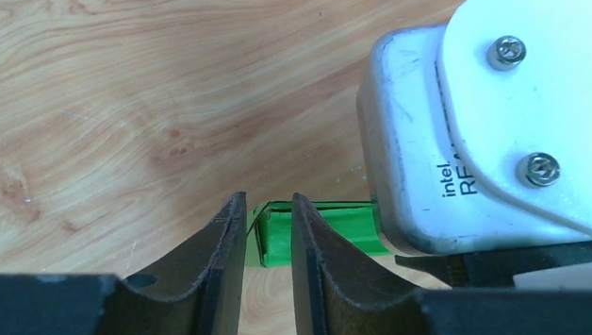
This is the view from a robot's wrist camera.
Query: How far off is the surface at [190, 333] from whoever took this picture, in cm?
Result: Estimated at 5.1 cm.
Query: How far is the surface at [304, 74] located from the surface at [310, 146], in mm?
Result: The distance is about 47 mm.
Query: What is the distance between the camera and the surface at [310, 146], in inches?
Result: Somewhere near 10.2 in.
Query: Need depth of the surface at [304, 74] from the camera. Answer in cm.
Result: Its depth is about 26.1 cm.
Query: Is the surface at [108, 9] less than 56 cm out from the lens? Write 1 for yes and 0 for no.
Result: 1
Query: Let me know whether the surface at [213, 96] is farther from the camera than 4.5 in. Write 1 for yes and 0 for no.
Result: 1
